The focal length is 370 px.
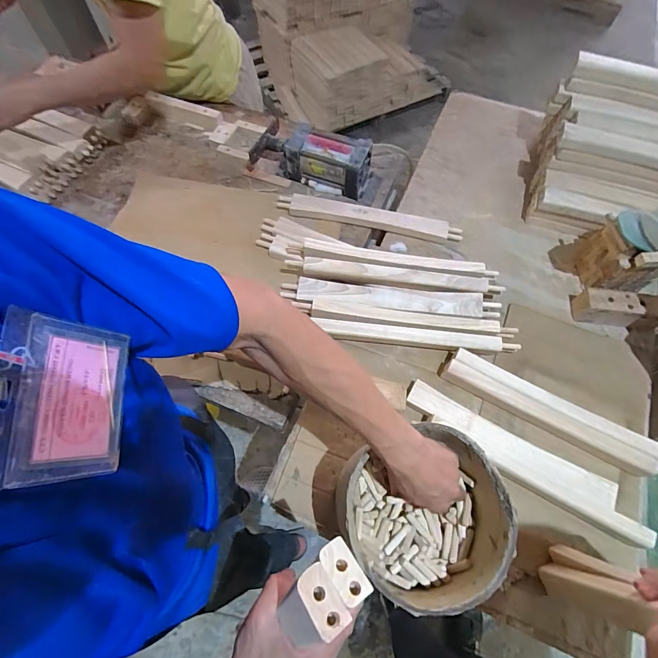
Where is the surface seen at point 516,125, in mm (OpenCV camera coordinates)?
(511, -554, 995)

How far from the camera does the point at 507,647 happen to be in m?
1.130

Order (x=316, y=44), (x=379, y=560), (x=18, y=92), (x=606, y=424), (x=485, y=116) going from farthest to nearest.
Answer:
(x=316, y=44) > (x=485, y=116) > (x=18, y=92) > (x=606, y=424) > (x=379, y=560)

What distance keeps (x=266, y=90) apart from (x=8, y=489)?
7.325ft

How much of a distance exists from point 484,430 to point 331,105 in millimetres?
1690

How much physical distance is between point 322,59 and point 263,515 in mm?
1978

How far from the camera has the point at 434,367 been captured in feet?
2.393

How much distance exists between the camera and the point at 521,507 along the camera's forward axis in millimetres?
621

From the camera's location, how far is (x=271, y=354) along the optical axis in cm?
37.4

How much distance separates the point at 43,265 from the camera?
0.225m

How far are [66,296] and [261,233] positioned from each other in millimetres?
610

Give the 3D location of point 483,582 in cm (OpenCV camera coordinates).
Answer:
(18.3, 30.0, 43.1)

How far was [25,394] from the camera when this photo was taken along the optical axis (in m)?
0.217

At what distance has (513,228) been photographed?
87.0 centimetres

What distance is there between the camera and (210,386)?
69.1 centimetres

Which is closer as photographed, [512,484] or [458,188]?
[512,484]

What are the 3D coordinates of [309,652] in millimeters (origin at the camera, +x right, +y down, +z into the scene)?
(-17, 289, 327)

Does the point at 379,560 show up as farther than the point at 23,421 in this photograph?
Yes

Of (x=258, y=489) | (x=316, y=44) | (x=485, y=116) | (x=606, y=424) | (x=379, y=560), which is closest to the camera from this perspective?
(x=379, y=560)

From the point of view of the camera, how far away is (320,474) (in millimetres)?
639

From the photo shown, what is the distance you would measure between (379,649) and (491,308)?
110.6 cm

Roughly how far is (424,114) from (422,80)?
6.26 inches

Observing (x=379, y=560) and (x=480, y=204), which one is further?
(x=480, y=204)
